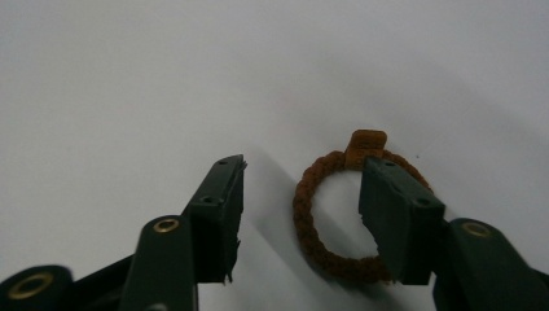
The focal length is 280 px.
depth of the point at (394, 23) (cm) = 14
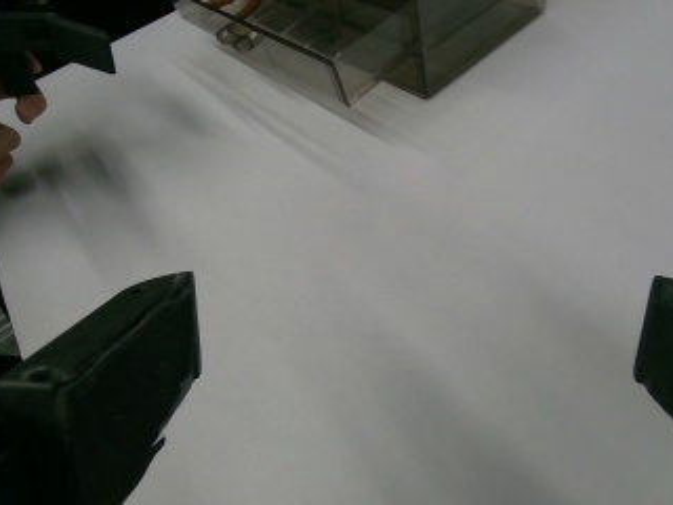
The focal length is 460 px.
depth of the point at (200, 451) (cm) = 21
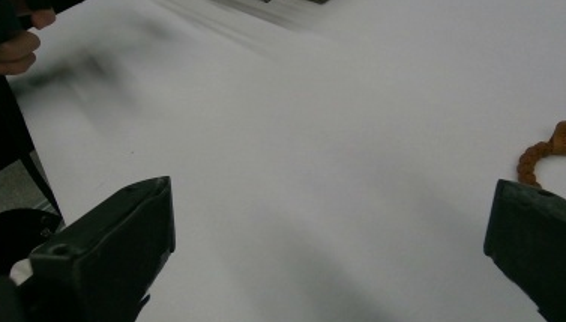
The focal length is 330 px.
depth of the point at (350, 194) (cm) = 19
